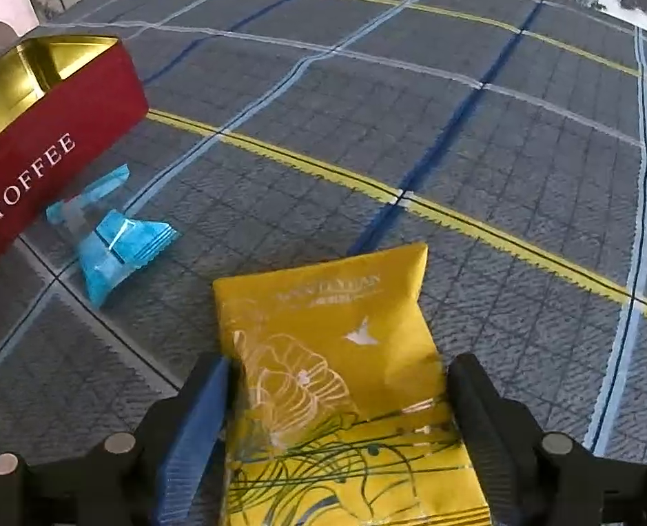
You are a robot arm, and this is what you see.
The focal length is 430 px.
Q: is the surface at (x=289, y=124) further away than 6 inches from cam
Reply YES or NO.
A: YES
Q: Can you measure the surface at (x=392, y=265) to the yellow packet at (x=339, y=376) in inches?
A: 1.6
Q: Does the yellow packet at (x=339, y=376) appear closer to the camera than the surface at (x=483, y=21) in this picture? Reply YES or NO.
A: YES
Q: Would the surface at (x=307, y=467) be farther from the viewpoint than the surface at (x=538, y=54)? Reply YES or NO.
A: NO
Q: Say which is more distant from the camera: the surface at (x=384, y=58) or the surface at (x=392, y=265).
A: surface at (x=384, y=58)
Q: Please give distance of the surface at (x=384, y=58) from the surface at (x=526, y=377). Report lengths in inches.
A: 8.3
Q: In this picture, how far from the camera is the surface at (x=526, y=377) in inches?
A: 4.7
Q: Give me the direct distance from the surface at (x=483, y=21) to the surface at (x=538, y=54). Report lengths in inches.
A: 2.5
